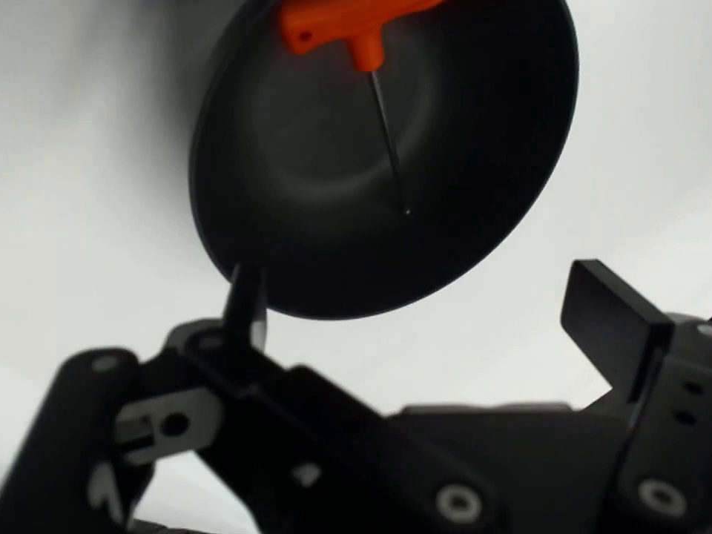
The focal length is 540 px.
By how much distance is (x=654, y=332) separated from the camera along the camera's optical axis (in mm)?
122

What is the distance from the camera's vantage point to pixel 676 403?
0.089m

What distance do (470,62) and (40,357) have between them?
30.3 centimetres

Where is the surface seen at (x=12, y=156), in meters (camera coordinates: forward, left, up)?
(0.263, 0.170, 0.055)

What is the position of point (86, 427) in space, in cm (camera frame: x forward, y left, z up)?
(8.4, 4.3, -2.5)

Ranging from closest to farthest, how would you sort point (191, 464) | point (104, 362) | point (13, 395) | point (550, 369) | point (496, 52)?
point (104, 362)
point (496, 52)
point (13, 395)
point (191, 464)
point (550, 369)

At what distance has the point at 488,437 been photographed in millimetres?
89

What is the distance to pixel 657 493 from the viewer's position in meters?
0.073

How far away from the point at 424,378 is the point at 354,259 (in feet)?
0.732

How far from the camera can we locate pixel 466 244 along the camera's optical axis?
294 millimetres

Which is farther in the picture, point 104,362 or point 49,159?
point 49,159

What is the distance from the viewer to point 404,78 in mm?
285

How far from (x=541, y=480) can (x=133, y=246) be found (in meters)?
0.285

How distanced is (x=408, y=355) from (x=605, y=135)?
227mm

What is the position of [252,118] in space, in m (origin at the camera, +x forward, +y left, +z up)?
(0.272, 0.052, 0.075)

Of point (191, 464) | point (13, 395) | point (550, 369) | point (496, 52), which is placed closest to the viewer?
point (496, 52)

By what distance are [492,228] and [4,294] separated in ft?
0.894

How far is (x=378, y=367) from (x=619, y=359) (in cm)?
32.9

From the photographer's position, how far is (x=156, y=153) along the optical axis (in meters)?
0.290

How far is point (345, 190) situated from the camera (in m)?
0.313

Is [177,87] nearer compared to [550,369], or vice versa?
[177,87]

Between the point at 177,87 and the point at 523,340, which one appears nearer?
the point at 177,87

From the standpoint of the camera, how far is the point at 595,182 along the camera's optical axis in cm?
43.2
